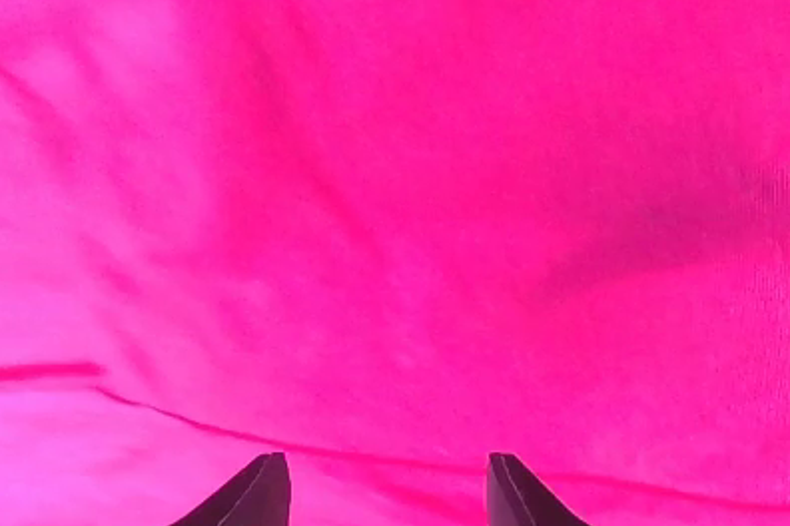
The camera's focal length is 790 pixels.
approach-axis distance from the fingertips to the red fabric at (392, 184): 0.067 meters
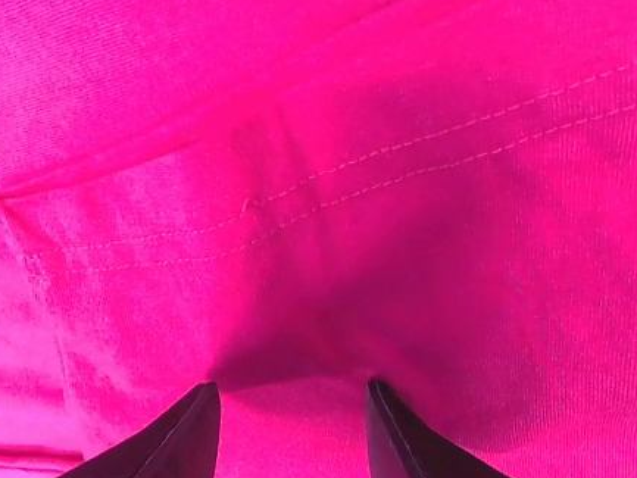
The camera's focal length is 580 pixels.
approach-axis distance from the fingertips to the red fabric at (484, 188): 0.008 meters
